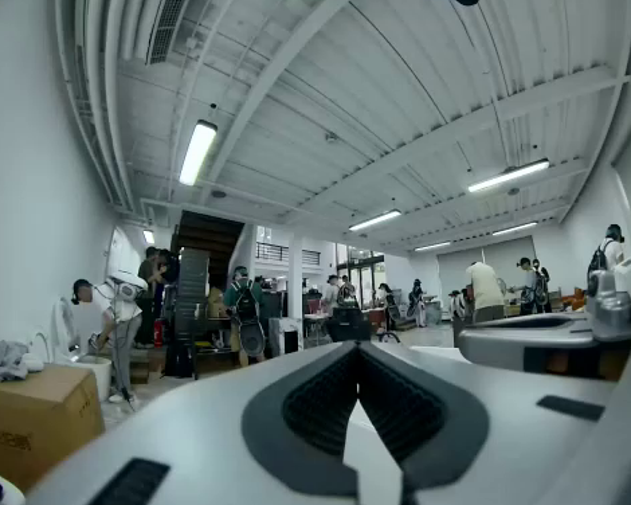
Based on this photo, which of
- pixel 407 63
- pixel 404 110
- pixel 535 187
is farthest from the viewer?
pixel 535 187

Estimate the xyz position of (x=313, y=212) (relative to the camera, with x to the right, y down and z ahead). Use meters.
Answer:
(-0.049, -0.782, 3.975)

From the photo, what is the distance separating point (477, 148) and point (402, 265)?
130.65 inches

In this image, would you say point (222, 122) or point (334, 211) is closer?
point (222, 122)

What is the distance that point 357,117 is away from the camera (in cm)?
179.1

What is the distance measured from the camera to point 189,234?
386.9 centimetres

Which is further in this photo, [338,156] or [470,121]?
[338,156]

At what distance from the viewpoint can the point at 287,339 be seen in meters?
3.450

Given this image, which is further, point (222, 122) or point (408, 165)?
point (408, 165)

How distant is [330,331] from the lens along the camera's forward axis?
6.954 feet

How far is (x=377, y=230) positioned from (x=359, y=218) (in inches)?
22.09

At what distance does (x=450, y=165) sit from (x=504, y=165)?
0.936m

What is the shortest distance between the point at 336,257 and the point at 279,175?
3.028m

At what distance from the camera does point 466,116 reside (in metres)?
1.482

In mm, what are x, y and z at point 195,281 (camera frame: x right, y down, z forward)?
(-2070, 498, 3328)

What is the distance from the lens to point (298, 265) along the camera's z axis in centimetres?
437.2

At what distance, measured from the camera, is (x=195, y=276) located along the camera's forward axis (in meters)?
3.350

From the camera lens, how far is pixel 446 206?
3354mm

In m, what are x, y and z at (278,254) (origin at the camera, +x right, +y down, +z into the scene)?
(-1.027, 0.057, 5.676)

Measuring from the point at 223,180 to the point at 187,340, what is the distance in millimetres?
2548

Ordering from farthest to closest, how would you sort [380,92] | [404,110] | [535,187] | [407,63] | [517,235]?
[517,235]
[535,187]
[404,110]
[380,92]
[407,63]

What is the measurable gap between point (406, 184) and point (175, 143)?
10.473ft

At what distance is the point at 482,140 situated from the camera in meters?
1.767
